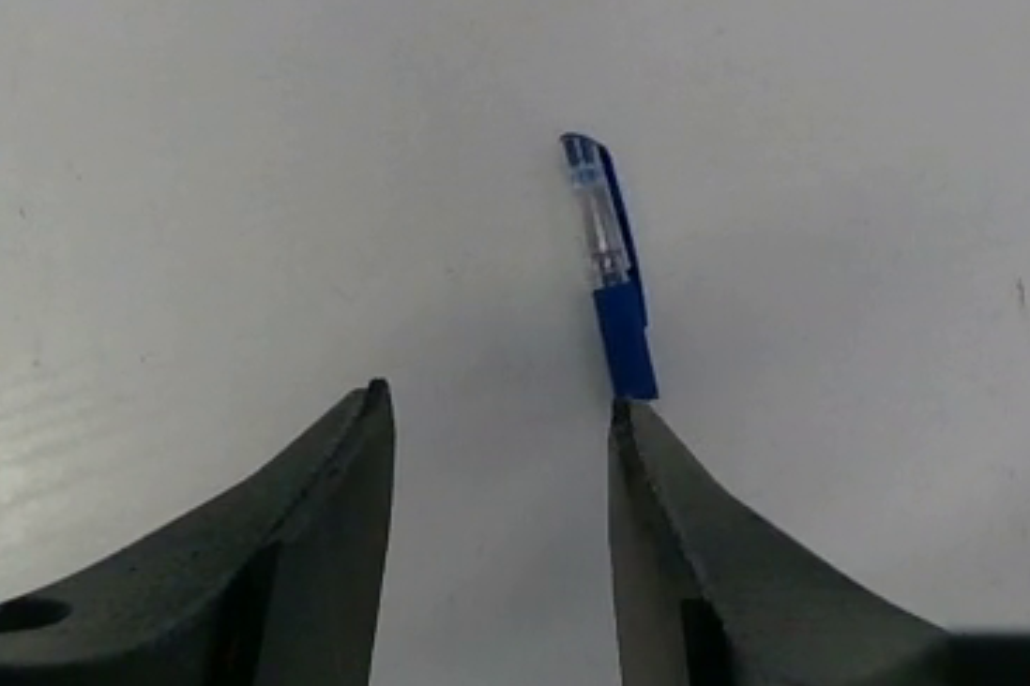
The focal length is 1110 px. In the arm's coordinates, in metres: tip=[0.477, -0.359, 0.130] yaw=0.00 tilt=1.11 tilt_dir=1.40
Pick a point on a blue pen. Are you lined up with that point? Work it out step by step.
Blue pen: at (620, 302)
Going straight down, the gripper lands at: (367, 453)
Error right in the image ≈ 0.059 m
Error up in the image ≈ 0.038 m
Image right, in the arm's axes = (cos(yaw), sin(yaw)) = (cos(0.00), sin(0.00)) = (1.000, 0.000)
Image up, in the arm's axes = (-sin(yaw), cos(yaw)) = (0.000, 1.000)
Move = error right × image right + error up × image up = 0.059 × (1.000, 0.000) + 0.038 × (0.000, 1.000) = (0.059, 0.038) m
Goal = tip + move = (0.477, -0.359) + (0.059, 0.038) = (0.536, -0.321) m
Length of the move = √(0.059² + 0.038²) = 0.070 m
Lined up (within 0.02 m)? 0.070 ≥ 0.02, so no
